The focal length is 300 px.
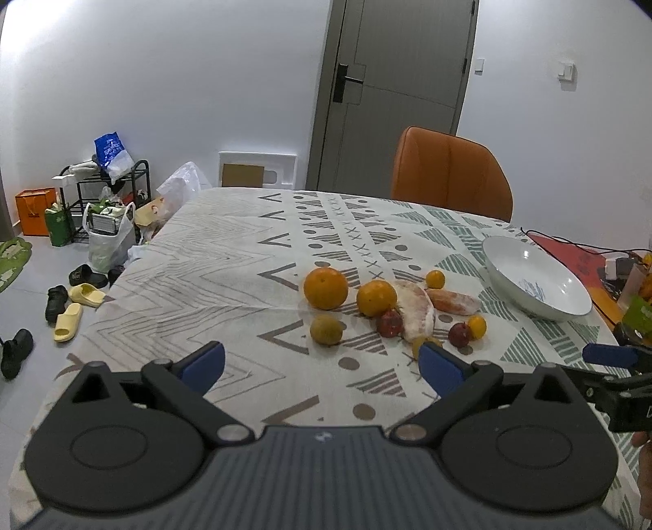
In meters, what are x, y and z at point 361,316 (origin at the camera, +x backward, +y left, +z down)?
(-0.296, -0.038, 0.043)

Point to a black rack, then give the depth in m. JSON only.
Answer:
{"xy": [110, 192], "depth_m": 1.418}

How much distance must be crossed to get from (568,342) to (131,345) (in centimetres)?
49.1

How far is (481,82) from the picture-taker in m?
1.301

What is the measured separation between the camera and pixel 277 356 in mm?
237

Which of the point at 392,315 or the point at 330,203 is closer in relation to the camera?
the point at 392,315

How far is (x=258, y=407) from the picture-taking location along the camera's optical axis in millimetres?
192

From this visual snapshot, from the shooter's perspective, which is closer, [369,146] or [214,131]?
[214,131]

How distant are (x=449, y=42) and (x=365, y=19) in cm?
53.2

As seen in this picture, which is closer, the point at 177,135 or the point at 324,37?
the point at 324,37

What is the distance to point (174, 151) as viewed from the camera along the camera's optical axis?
5.023ft

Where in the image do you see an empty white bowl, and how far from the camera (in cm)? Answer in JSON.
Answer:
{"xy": [534, 281], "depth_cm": 40.2}

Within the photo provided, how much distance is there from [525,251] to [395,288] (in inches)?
11.68

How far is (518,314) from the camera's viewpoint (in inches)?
13.03

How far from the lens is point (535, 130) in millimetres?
982

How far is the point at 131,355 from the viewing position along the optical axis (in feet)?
0.673

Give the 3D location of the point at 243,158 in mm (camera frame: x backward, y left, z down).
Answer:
(-1594, 454, -645)

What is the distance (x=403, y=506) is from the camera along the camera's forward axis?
38 millimetres

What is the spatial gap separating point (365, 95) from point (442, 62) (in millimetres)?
547
